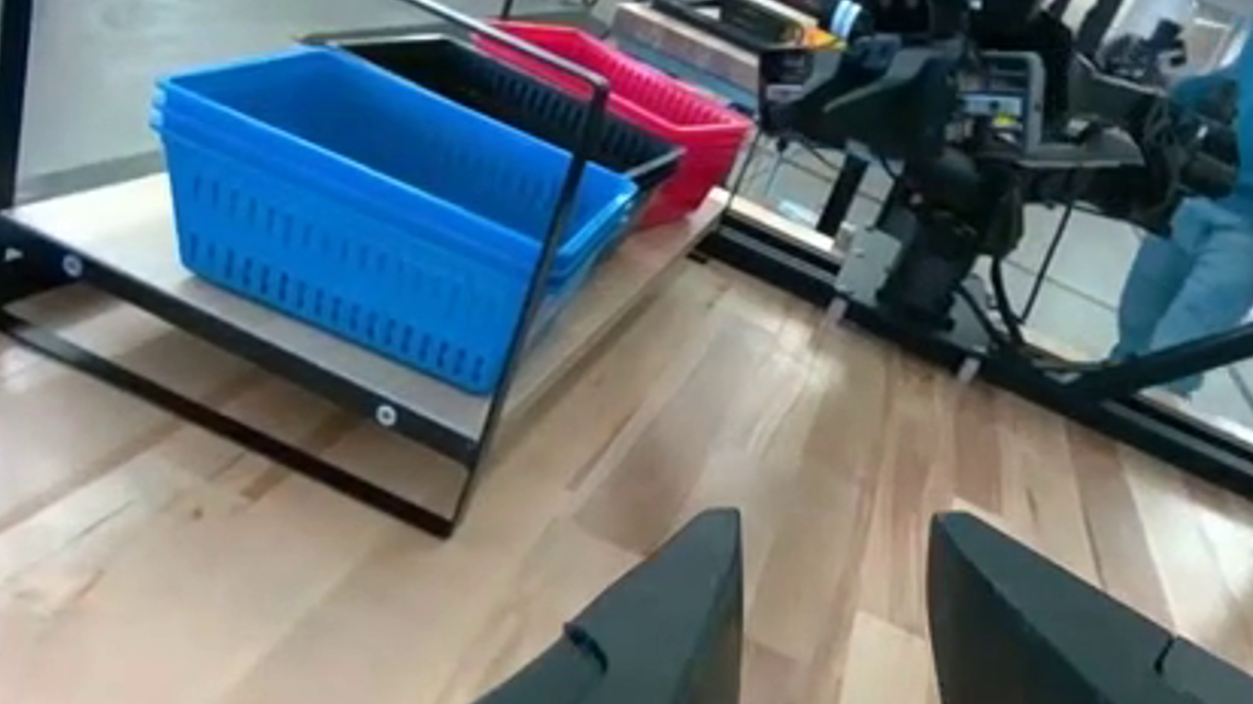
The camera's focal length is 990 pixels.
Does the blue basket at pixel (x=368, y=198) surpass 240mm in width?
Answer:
no
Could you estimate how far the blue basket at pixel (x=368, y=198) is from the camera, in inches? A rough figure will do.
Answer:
The camera is 14in from the blue basket at pixel (x=368, y=198).
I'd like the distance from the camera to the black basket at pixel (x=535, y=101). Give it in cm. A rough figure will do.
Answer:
Somewhere near 56cm.
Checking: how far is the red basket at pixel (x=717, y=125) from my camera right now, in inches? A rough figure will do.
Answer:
That's 25in.
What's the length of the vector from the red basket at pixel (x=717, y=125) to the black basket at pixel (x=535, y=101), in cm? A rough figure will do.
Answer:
That's roughly 12cm.
